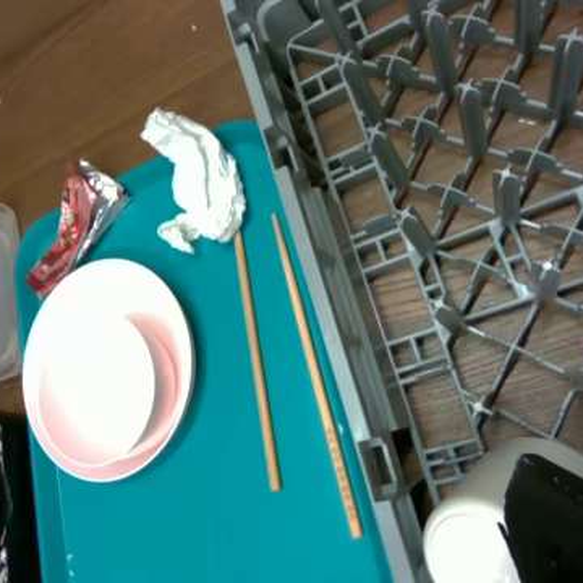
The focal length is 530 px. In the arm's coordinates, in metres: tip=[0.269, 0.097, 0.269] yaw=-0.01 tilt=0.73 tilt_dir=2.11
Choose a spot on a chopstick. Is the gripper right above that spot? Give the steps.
Chopstick: at (326, 420)
Where the gripper would land: (436, 413)
Gap right in the image ≈ -0.075 m
Gap up in the image ≈ -0.007 m
Image right, in the arm's axes = (cos(yaw), sin(yaw)) = (cos(-0.01), sin(-0.01)) = (1.000, -0.010)
Image up, in the arm's axes = (-sin(yaw), cos(yaw)) = (0.010, 1.000)
Move = gap right × image right + gap up × image up = -0.075 × (1.000, -0.010) + (-0.007) × (0.010, 1.000) = (-0.075, -0.006) m
Goal = tip + move = (0.269, 0.097) + (-0.075, -0.006) = (0.194, 0.091) m
Distance to move = √((-0.075)² + (-0.006)²) = 0.075 m
Lined up (within 0.02 m)? 0.075 ≥ 0.02, so no
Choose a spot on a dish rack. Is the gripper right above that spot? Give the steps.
Dish rack: at (523, 146)
Where the gripper would land: (436, 413)
Gap right in the image ≈ 0.063 m
Gap up in the image ≈ 0.171 m
Image right, in the arm's axes = (cos(yaw), sin(yaw)) = (cos(-0.01), sin(-0.01)) = (1.000, -0.010)
Image up, in the arm's axes = (-sin(yaw), cos(yaw)) = (0.010, 1.000)
Move = gap right × image right + gap up × image up = 0.063 × (1.000, -0.010) + 0.171 × (0.010, 1.000) = (0.065, 0.170) m
Goal = tip + move = (0.269, 0.097) + (0.065, 0.170) = (0.334, 0.267) m
Distance to move = √(0.065² + 0.170²) = 0.182 m
Lined up (within 0.02 m)? 0.182 ≥ 0.02, so no
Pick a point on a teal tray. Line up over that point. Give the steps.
Teal tray: at (188, 523)
Where the gripper would land: (436, 413)
Gap right in the image ≈ -0.189 m
Gap up in the image ≈ -0.089 m
Image right, in the arm's axes = (cos(yaw), sin(yaw)) = (cos(-0.01), sin(-0.01)) = (1.000, -0.010)
Image up, in the arm's axes = (-sin(yaw), cos(yaw)) = (0.010, 1.000)
Move = gap right × image right + gap up × image up = -0.189 × (1.000, -0.010) + (-0.089) × (0.010, 1.000) = (-0.190, -0.087) m
Goal = tip + move = (0.269, 0.097) + (-0.190, -0.087) = (0.079, 0.010) m
Distance to move = √((-0.190)² + (-0.087)²) = 0.209 m
Lined up to begin with (within 0.02 m)? 0.209 ≥ 0.02, so no
